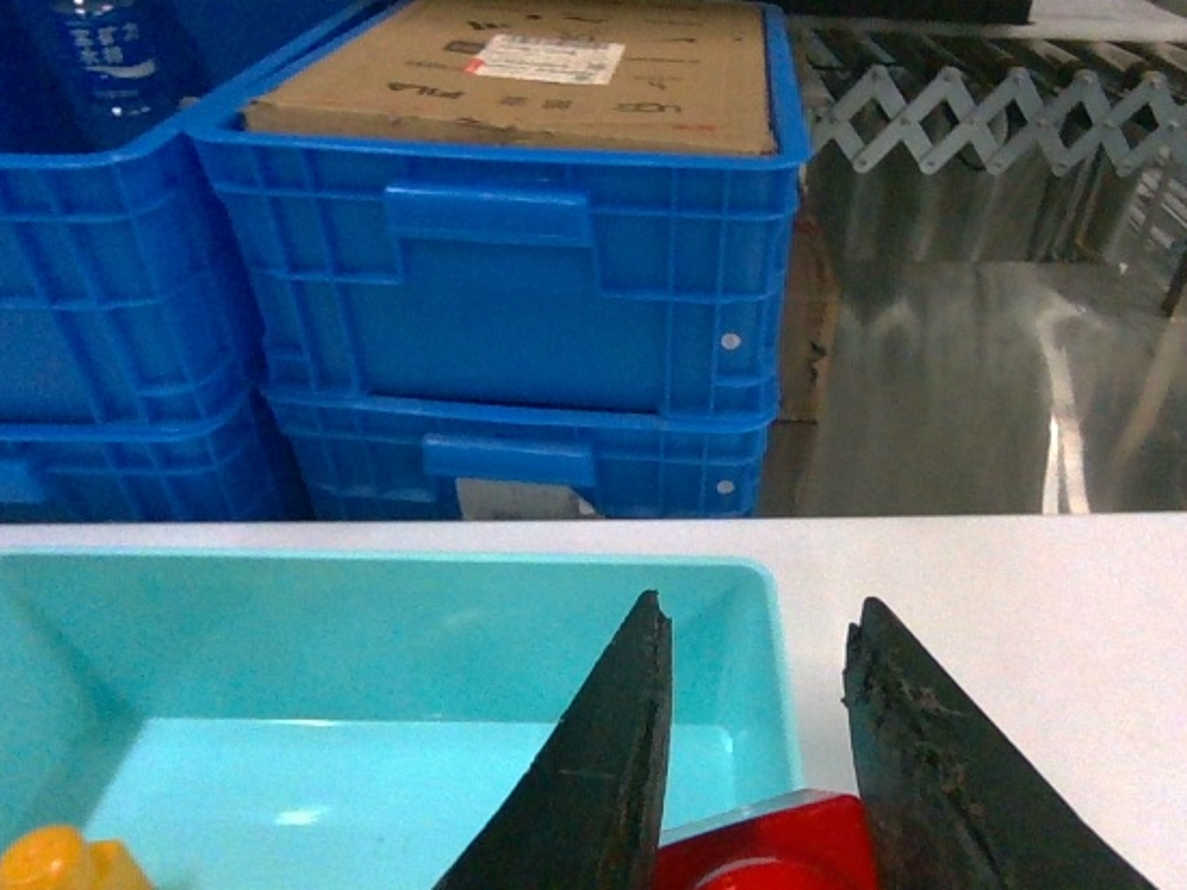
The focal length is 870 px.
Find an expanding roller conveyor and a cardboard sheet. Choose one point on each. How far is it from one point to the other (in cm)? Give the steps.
Expanding roller conveyor: at (1009, 106), depth ~ 120.9 cm
Cardboard sheet: at (522, 63), depth ~ 60.3 cm
Offset in the image plane ~ 61.0 cm
Depth offset = 120.9 - 60.3 = 60.6 cm
Distance = sqrt(offset in the image plane**2 + depth offset**2) = sqrt(61.0**2 + 60.6**2) = 86.0 cm
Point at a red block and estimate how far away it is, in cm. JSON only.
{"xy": [772, 869], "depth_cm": 8.8}
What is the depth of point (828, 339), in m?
0.928
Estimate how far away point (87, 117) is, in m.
0.719
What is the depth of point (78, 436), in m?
0.487
